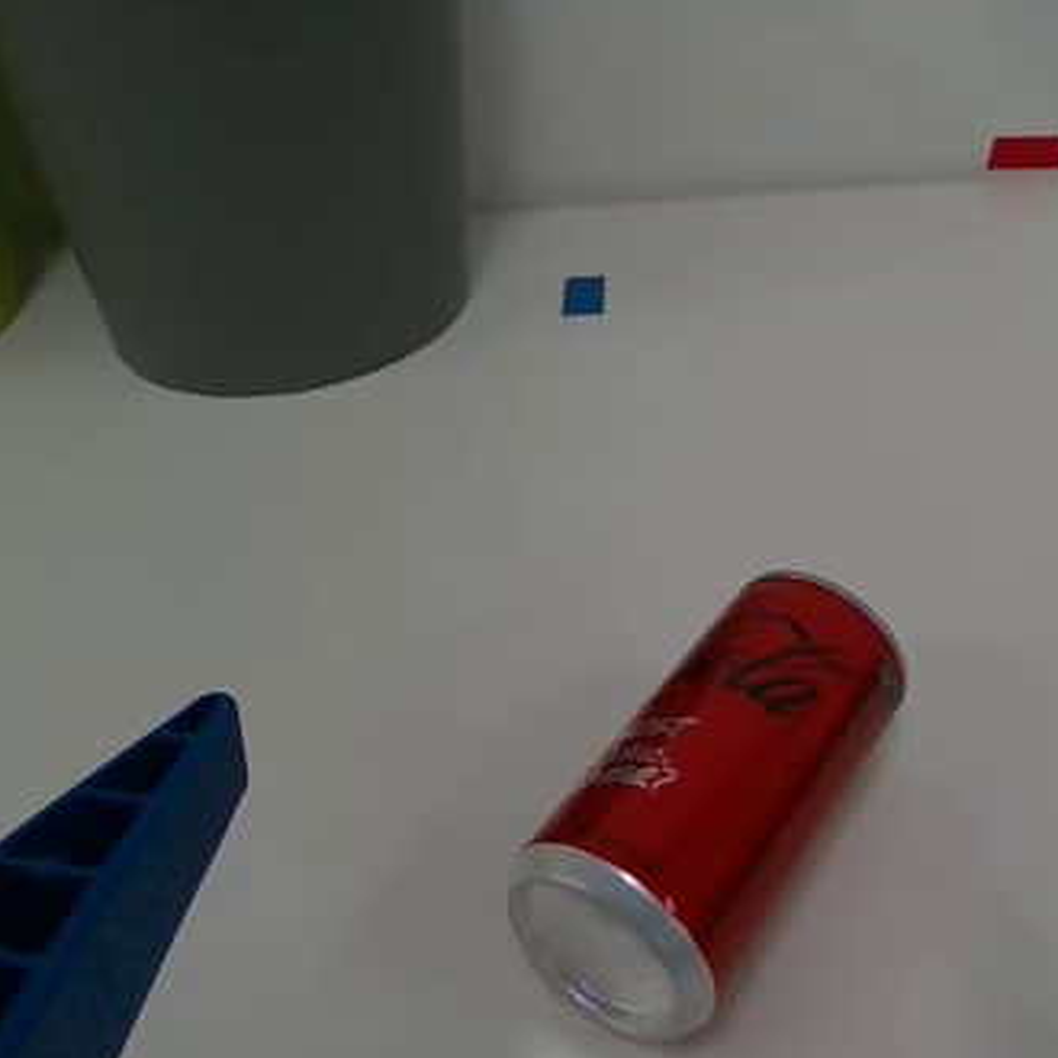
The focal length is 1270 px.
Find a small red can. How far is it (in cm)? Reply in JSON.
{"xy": [664, 869], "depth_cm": 25.7}
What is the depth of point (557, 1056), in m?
0.274
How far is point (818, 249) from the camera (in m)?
0.621
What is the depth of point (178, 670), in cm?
37.8
